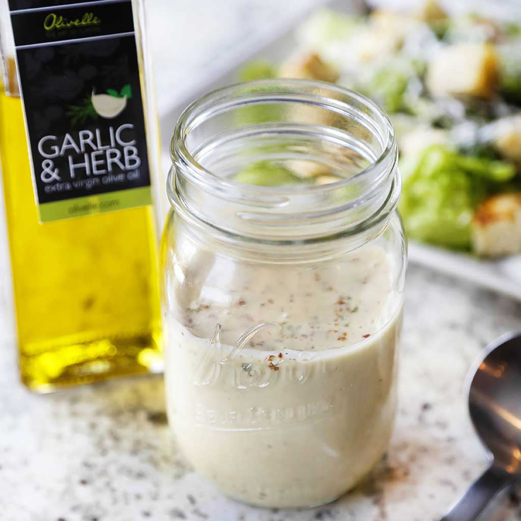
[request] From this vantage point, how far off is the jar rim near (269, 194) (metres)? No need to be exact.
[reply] 0.32 meters.
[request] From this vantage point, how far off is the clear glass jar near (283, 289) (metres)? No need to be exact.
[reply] 0.35 meters.
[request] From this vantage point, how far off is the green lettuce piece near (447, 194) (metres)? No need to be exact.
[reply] 0.56 meters.
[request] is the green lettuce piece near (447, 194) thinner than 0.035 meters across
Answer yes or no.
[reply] No.
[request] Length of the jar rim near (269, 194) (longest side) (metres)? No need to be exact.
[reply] 0.07 meters.
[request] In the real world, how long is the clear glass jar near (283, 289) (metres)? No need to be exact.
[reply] 0.13 meters.
